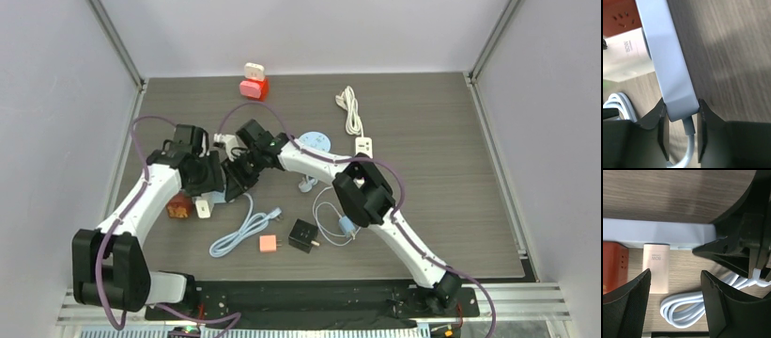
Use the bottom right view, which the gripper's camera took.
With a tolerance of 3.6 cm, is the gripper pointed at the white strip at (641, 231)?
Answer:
no
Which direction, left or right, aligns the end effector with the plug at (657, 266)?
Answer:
left
